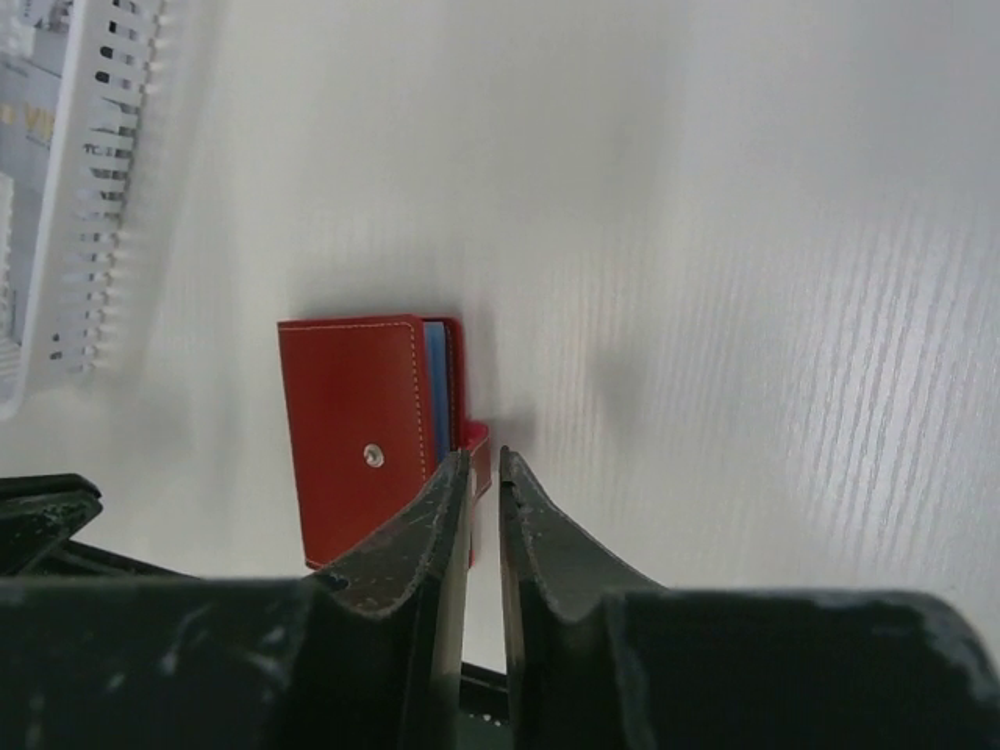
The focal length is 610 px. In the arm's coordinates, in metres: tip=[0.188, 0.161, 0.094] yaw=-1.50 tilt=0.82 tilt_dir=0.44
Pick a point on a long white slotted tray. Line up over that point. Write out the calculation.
Long white slotted tray: at (113, 32)
Where the gripper would land: (567, 410)
Gap right in the picture ≈ -0.179 m
Gap up in the picture ≈ 0.144 m
Picture right, in the arm's axes = (cos(yaw), sin(yaw)) = (cos(-1.50), sin(-1.50)) = (0.071, -0.997)
Picture up, in the arm's axes = (-sin(yaw), cos(yaw)) = (0.997, 0.071)
Move = gap right * picture right + gap up * picture up = -0.179 * (0.071, -0.997) + 0.144 * (0.997, 0.071) = (0.131, 0.189) m
Goal = tip + move = (0.188, 0.161) + (0.131, 0.189) = (0.319, 0.350) m
Distance to move = sqrt(0.131^2 + 0.189^2) = 0.230 m
Lined up to begin with (within 0.02 m)? 0.230 >= 0.02, so no
